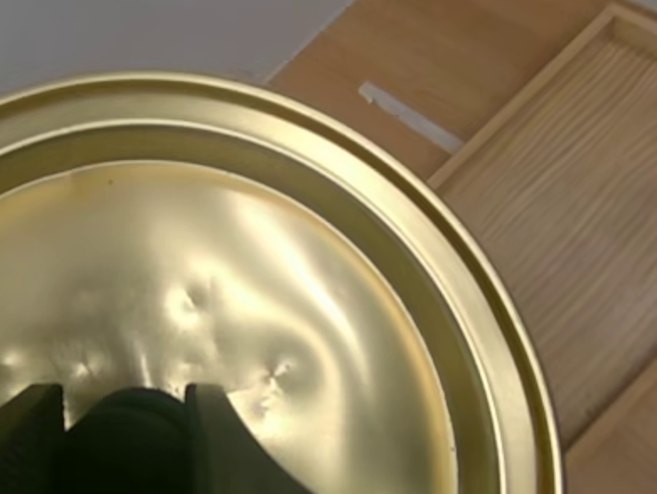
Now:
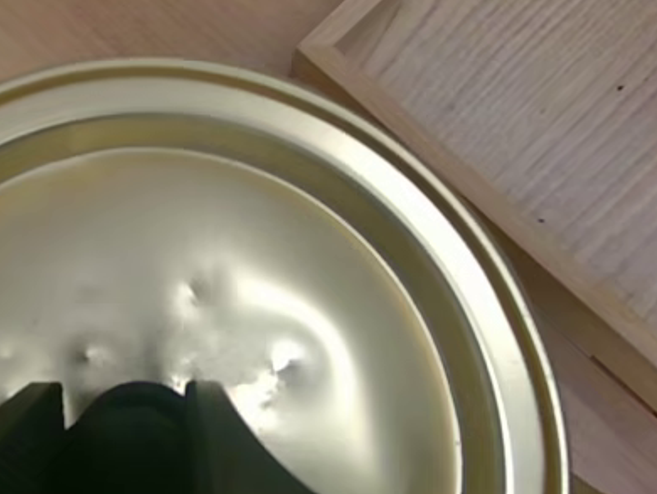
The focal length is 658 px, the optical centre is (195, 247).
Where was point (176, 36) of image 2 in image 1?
hidden
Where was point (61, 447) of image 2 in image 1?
on the gripper
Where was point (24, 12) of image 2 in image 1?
hidden
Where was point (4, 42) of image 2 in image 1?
hidden
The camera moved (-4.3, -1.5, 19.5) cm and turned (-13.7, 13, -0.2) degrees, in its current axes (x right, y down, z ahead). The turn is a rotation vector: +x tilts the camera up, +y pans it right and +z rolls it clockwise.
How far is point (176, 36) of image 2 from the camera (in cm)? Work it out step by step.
Same point in image 1: hidden, so can't triangulate
Depth by eye ≈ 22.6 cm
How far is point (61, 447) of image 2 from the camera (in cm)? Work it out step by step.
Same point in image 1: it moves with the camera, so can't triangulate
Depth by eye ≈ 12.2 cm
